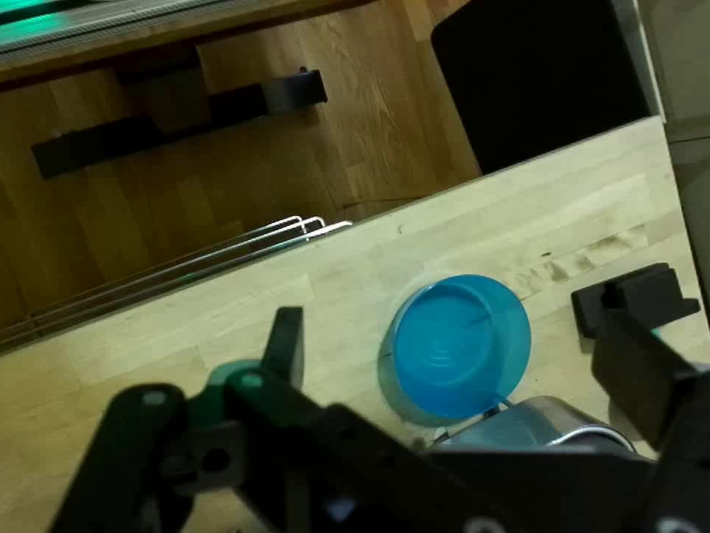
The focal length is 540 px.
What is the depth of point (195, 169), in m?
1.29
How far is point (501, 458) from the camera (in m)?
0.10
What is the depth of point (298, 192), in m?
1.34
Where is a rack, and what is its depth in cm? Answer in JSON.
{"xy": [518, 426], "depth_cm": 40.8}
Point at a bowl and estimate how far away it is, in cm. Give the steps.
Position in the image: (459, 349)
Opposite edges: (456, 419), (463, 275)
Apparent span = √((463 - 456)² + (419 - 275)²) = 144 px
Physical span ≈ 11.9 cm
Distance from the camera = focal length · physical span / apparent span = 540 · 11.9 / 144 = 44.6 cm
